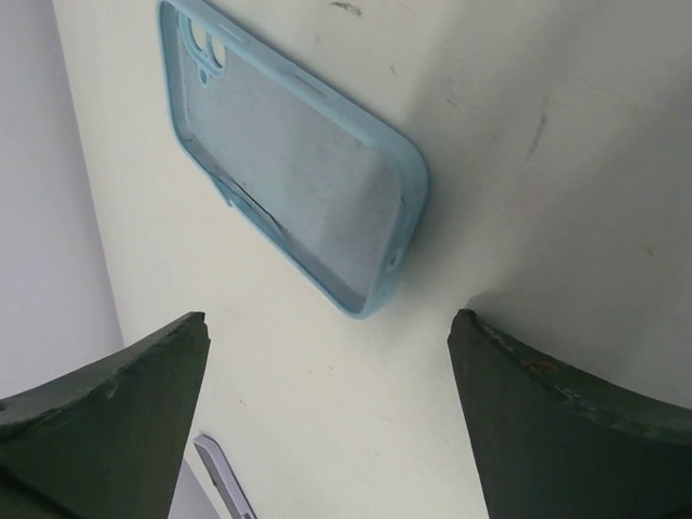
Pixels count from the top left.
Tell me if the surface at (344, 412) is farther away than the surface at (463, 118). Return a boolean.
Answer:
True
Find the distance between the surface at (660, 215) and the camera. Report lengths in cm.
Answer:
Along the camera's viewing axis, the surface at (660, 215) is 9.8 cm out.
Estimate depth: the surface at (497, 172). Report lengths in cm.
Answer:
Measured from the camera, the surface at (497, 172) is 12.3 cm away.
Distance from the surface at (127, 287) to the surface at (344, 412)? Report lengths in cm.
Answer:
Measured in 3D, the distance from the surface at (344, 412) to the surface at (127, 287) is 42.6 cm.
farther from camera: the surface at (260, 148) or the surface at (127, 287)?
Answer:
Of the surface at (260, 148) and the surface at (127, 287), the one with the larger depth is the surface at (127, 287).
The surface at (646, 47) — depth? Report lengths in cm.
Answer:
Judging by eye, the surface at (646, 47) is 8.9 cm from the camera.
